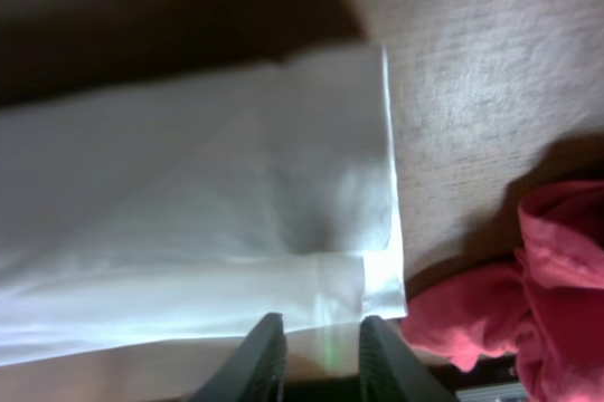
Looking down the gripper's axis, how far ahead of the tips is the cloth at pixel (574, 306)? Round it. 4 cm
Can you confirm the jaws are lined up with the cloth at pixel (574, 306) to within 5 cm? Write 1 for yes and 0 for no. 0
